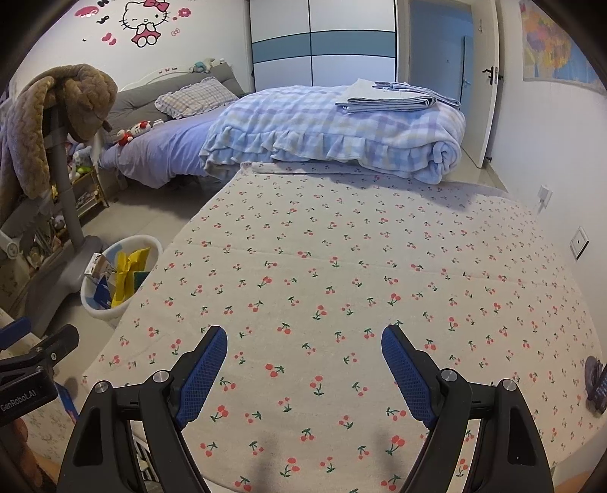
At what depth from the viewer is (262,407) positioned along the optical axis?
17.3cm

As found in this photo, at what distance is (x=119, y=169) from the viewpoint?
1016mm

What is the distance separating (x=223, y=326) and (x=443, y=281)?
27.1 centimetres

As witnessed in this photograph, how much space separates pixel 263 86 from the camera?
2.16m

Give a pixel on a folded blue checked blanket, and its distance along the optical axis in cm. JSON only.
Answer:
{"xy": [341, 124], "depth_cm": 41.9}

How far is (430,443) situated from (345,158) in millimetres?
461

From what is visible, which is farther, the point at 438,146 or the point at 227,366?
the point at 438,146

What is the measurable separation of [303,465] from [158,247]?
379 millimetres

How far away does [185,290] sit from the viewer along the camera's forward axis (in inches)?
10.54

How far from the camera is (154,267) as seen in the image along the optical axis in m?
0.30

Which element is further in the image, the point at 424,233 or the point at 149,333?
the point at 424,233

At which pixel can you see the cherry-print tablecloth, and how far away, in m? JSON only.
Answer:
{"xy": [341, 273], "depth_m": 0.282}

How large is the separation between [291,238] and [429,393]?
0.943ft

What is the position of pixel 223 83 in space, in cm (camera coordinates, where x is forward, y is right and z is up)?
(165.2, -79.6, 179.4)

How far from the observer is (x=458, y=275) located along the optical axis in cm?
26.9

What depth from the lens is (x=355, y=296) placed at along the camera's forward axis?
0.844ft

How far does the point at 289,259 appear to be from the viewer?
30.2cm

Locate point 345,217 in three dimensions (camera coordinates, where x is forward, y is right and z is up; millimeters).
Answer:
(366, 65, 80)

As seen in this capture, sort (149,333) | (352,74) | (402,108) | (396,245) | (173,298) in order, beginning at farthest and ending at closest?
(352,74) → (402,108) → (396,245) → (173,298) → (149,333)
